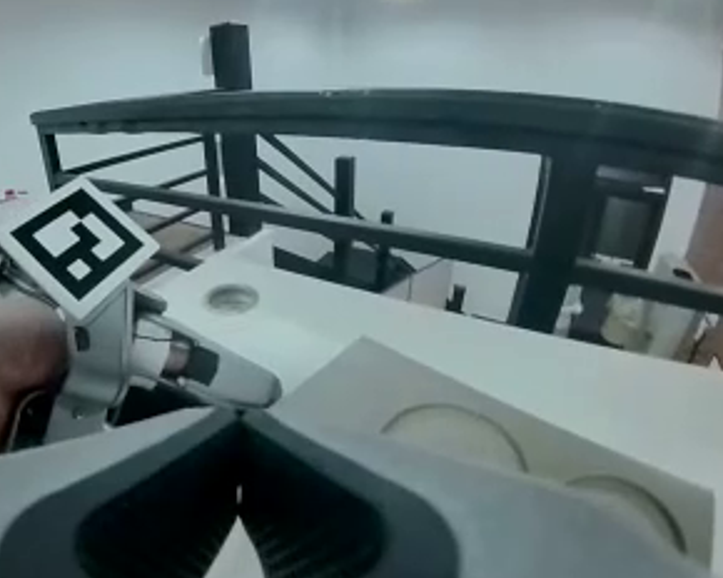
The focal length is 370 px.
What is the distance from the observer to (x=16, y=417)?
13.5 cm

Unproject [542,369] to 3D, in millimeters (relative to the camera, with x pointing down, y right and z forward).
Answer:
(83, 185, 394)

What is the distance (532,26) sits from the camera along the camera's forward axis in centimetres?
439.2

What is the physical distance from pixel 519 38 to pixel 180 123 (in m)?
5.517

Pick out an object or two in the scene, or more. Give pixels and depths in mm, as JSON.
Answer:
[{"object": "box", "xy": [539, 462], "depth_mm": 209}]

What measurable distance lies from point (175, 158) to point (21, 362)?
3187mm

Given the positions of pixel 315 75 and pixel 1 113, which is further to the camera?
pixel 315 75

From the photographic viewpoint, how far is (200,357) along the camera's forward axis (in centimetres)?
21.2

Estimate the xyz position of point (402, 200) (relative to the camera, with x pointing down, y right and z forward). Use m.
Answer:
(-1.354, 0.671, 5.920)

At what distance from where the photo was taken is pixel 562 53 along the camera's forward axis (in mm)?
4482

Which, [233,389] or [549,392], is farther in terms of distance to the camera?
[549,392]

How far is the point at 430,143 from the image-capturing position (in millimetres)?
522

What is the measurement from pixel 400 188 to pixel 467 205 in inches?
40.78

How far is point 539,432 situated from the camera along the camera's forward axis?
227mm

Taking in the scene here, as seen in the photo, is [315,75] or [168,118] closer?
[168,118]

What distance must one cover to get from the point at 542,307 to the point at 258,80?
164.07 inches

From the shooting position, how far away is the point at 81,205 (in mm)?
170

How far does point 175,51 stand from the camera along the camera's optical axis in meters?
2.563
